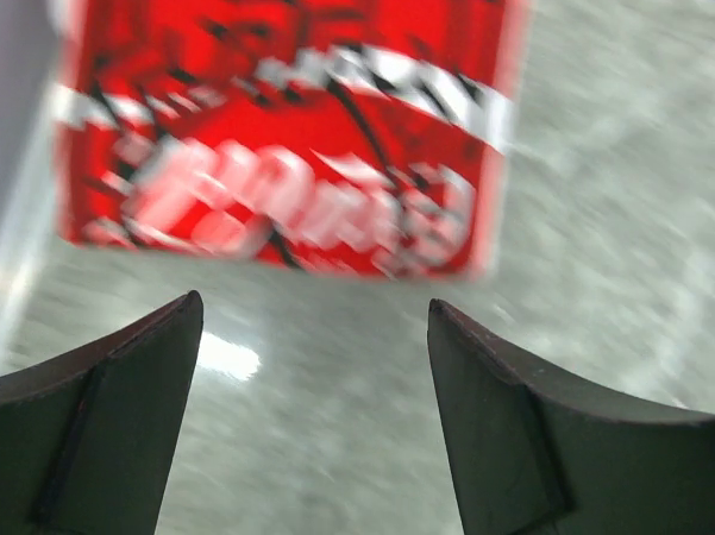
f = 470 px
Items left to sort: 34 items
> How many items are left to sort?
There are 34 items left to sort.
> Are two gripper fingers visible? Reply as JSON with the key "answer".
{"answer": "yes"}
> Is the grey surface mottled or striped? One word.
Mottled
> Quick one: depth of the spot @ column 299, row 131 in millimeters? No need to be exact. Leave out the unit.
287
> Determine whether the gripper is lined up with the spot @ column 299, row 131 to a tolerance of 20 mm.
no
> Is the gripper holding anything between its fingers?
No, there is nothing between the gripper's fingers.
